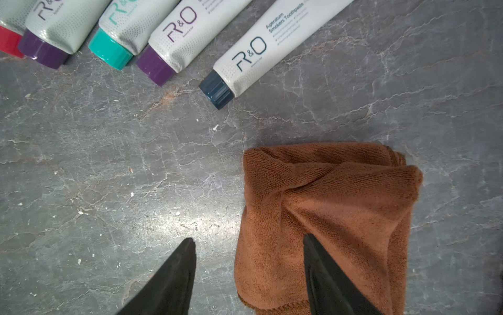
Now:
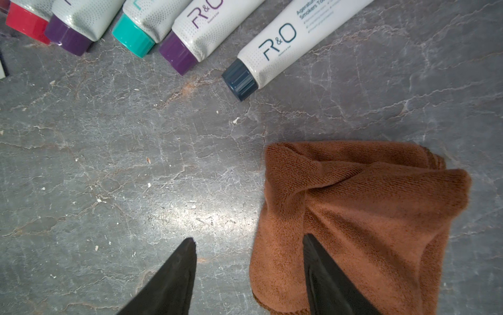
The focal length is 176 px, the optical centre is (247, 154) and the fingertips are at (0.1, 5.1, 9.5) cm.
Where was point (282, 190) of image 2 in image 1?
[258, 192]
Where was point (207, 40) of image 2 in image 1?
[183, 53]
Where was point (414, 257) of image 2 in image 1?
[382, 247]
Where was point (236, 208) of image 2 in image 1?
[219, 212]
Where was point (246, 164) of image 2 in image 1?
[227, 169]
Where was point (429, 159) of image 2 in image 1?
[391, 157]
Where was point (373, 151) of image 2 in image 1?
[343, 152]
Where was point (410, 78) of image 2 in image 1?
[373, 84]
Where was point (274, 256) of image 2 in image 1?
[254, 255]
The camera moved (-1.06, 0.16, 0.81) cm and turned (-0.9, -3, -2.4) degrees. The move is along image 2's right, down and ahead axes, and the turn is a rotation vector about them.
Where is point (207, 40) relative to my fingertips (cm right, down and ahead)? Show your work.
Same point in image 1: (183, 53)
Lens distortion: small
Without the rotation = (183, 53) rotated by (0.9, 3, 2.4) degrees = (197, 49)
Shift in x = 197 - 207 = -10 px
Pixels from centre = 197 - 247 = -50 px
Depth = (focal length * move right - pixels from centre * move ahead) / shift = (176 * (-1.06) - (-50) * 0.81) / (-10) = (-186.56 - (-40.5)) / (-10) = -146.06 / (-10) = 14.6 cm
Right of the camera: about -3.3 cm
Down from the camera: about -8.7 cm
From the fingertips = (right, down, depth) - fingertips = (-3.3, -8.7, 14.6) - (0.1, 5.1, 9.5) = (-3.4, -13.8, 5.1) cm
Between the fingers? no
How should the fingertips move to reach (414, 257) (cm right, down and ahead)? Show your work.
Same point in image 1: (382, 247)
Lens distortion: small
Without the rotation = (382, 247) rotated by (0.9, 3, 2.4) degrees = (392, 253)
Shift in x = 392 - 414 = -22 px
Pixels from centre = 392 - 247 = 145 px
Depth = (focal length * move right - pixels from centre * move ahead) / shift = (176 * (-1.06) - 145 * 0.81) / (-22) = (-186.56 - 117.45) / (-22) = -304.01 / (-22) = 13.8 cm
Right of the camera: about 13.1 cm
Down from the camera: about 7.6 cm
From the fingertips = (right, down, depth) - fingertips = (13.1, 7.6, 13.8) - (0.1, 5.1, 9.5) = (13.0, 2.5, 4.3) cm
Between the fingers? no
